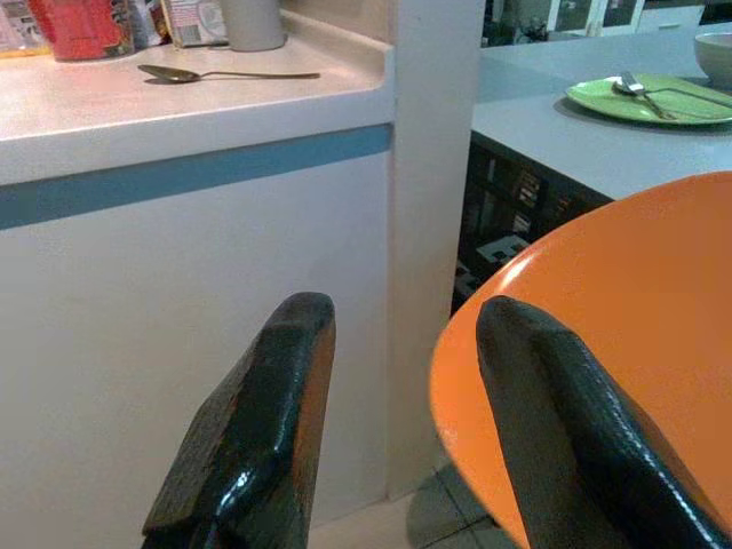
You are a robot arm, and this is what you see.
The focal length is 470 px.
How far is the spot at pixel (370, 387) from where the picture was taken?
0.724 m, roughly.
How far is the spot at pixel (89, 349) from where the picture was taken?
0.494 m, roughly.
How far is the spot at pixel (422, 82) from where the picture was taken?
0.465 m, roughly.
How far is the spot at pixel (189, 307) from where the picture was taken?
0.513 m, roughly.
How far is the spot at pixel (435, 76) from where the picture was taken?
0.466 m, roughly.
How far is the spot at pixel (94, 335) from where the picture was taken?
0.487 m, roughly.
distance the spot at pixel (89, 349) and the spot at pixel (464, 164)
Close to 0.463 m.
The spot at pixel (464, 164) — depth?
Roughly 0.545 m from the viewpoint.
